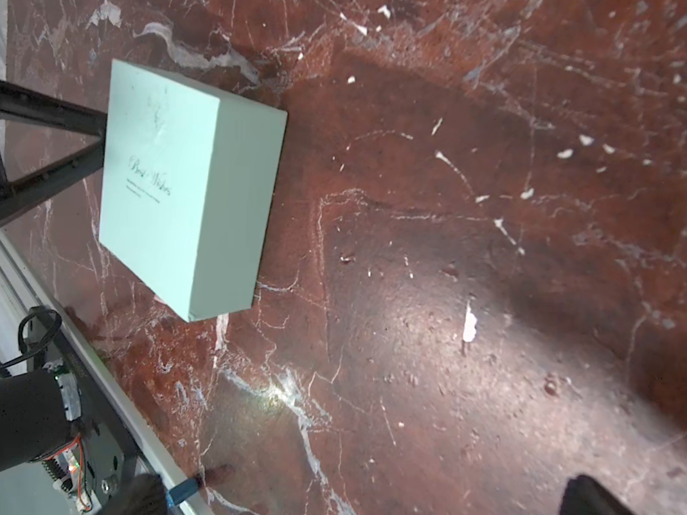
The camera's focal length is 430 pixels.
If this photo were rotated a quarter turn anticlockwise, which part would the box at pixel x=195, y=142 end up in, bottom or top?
bottom
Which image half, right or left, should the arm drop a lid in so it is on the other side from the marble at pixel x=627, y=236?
left
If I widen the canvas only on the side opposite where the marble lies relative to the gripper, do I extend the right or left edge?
left
